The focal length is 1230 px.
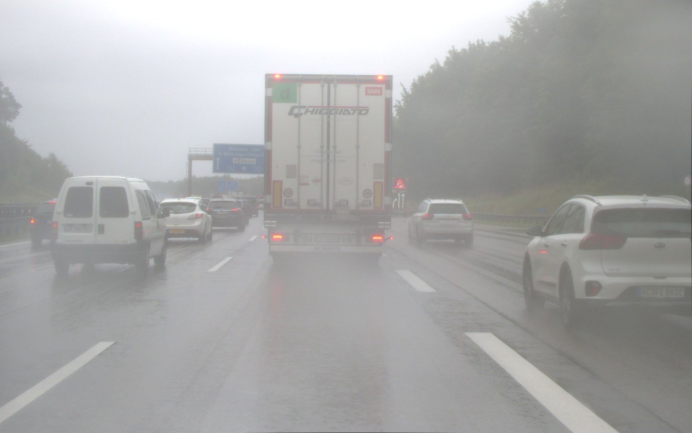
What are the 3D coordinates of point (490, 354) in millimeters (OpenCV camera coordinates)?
(1452, 1392, 12211)

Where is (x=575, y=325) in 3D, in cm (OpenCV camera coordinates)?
(235, 115, 1254)

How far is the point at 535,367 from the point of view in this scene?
11062 mm

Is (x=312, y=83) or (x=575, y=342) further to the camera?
(x=312, y=83)

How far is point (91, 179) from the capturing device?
75.7 ft

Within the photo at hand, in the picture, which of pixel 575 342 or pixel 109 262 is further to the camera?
pixel 109 262

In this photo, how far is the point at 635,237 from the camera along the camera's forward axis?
12509mm

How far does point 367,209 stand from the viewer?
24.8 metres

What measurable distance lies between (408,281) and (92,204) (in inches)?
253

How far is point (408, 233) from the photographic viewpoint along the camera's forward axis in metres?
24.9

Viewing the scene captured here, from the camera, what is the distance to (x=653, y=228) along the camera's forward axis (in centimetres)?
1249

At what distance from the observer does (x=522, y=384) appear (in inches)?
409

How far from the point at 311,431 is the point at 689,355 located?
13.1m

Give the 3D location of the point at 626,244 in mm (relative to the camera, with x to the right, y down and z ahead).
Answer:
(2899, 333, 12635)

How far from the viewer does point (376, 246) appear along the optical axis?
81.9 feet

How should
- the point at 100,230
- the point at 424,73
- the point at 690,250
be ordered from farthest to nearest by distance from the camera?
the point at 424,73 → the point at 100,230 → the point at 690,250

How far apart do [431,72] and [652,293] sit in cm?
1278

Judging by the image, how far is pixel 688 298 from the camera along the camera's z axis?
12483 mm

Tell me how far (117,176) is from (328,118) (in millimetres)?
4459

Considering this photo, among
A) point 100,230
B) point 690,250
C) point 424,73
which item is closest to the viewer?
point 690,250

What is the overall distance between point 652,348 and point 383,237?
12752 millimetres

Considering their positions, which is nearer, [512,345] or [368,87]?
[512,345]

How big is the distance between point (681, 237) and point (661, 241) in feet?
0.81
